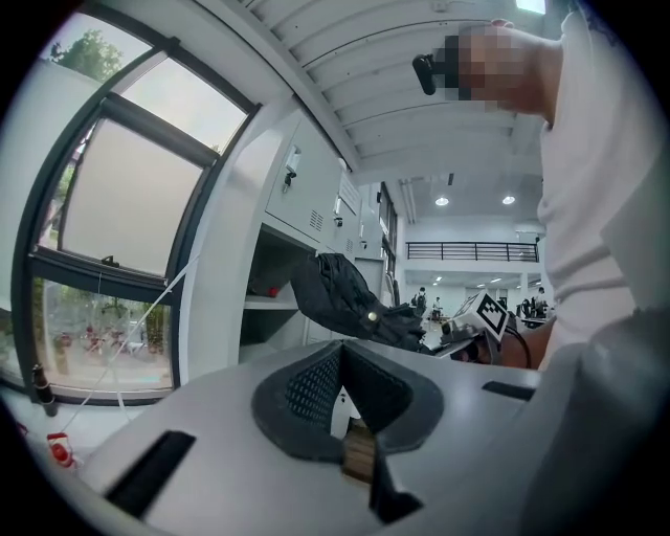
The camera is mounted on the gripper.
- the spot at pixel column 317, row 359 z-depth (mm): 82
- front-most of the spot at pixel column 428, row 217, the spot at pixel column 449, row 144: spot at pixel column 449, row 144
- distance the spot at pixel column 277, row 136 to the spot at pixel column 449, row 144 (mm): 1874
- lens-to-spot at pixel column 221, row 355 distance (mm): 309
